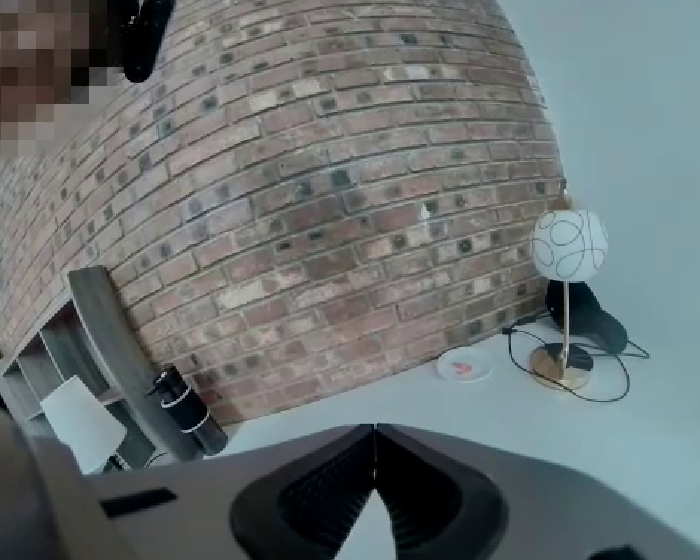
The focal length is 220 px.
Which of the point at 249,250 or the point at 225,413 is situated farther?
the point at 225,413

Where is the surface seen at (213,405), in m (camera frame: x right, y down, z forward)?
(-0.412, 0.354, 0.557)

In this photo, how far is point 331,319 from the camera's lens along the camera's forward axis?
1.789 ft

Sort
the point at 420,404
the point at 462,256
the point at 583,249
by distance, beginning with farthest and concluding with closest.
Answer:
the point at 462,256 > the point at 420,404 > the point at 583,249

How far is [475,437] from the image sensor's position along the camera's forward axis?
313mm

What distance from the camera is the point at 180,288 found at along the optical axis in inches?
19.78

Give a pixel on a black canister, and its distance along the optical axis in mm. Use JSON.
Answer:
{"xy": [182, 402], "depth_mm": 433}

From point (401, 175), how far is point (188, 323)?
63.7 cm

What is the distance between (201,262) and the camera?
49.9 cm

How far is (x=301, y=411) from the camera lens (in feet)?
1.810

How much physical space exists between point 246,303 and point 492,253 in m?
0.648

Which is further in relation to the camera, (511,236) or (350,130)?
(511,236)

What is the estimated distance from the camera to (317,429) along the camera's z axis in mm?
470

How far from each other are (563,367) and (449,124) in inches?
24.73

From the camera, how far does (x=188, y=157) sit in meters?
0.457

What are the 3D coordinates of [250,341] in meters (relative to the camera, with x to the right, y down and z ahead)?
(-0.252, 0.150, 0.538)

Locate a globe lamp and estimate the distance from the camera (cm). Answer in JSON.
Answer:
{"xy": [569, 243], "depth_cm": 24.1}

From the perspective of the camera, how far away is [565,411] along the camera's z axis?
0.267 meters

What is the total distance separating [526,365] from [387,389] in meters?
0.359
